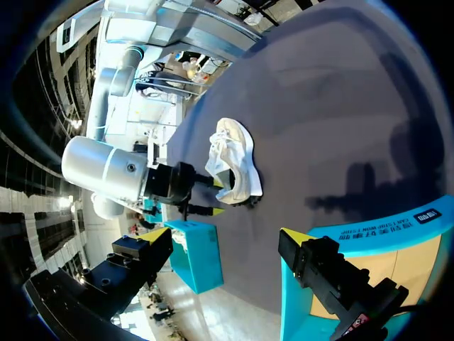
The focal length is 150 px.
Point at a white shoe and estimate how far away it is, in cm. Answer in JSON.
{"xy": [230, 166], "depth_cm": 38.2}
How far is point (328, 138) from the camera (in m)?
0.263
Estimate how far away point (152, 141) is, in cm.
388.8
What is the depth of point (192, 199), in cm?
77.9
